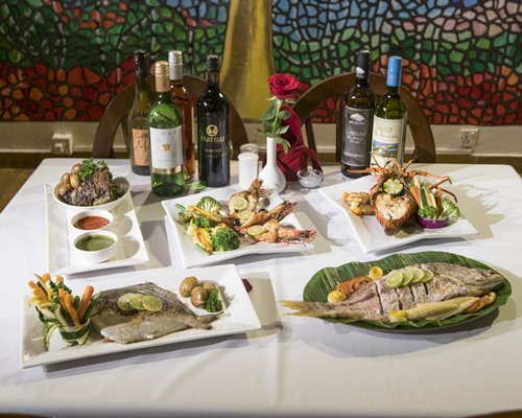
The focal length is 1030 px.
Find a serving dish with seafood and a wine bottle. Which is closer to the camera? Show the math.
Serving dish with seafood: at (135, 312), depth ≈ 177.2 cm
Wine bottle: at (165, 138), depth ≈ 213.6 cm
Depths: 177.2 < 213.6
Answer: serving dish with seafood
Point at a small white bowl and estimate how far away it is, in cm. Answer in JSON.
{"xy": [102, 206], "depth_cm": 210.3}
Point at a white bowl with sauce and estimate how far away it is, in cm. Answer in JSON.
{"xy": [95, 246], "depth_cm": 196.8}
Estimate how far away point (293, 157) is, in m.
2.284
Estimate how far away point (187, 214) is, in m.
2.083
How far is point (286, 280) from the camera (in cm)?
192.4
